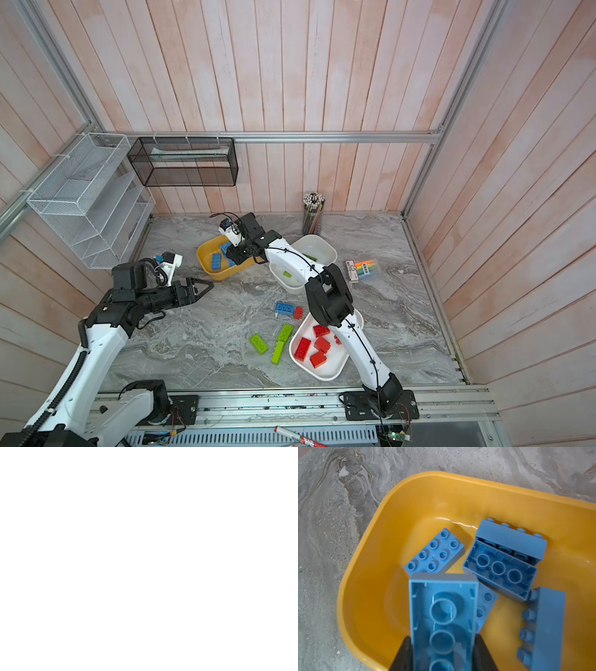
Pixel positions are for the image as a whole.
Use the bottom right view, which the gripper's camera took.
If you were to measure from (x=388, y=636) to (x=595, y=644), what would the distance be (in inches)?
7.33

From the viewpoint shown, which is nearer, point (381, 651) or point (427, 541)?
point (381, 651)

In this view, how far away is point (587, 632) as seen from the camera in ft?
0.54

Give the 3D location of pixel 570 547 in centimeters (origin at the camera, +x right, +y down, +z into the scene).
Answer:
(12.3, -1.2, 17.8)

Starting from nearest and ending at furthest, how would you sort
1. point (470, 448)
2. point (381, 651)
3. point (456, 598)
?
point (456, 598), point (381, 651), point (470, 448)

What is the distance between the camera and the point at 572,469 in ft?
0.70

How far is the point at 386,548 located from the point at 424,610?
110 mm

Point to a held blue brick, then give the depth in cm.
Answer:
(444, 610), 8.4 cm

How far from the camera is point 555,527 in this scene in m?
0.16

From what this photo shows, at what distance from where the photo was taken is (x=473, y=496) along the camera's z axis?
166 mm

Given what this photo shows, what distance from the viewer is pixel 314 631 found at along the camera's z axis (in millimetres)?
207

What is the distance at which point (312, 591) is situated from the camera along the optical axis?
220 mm

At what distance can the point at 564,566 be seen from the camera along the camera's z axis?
0.18 m

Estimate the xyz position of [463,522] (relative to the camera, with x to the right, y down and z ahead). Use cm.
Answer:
(2.0, -4.2, 20.6)

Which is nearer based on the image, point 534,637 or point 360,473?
point 534,637

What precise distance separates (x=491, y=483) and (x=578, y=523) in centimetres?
8.0

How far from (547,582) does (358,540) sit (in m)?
0.23

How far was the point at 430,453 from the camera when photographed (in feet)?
0.83
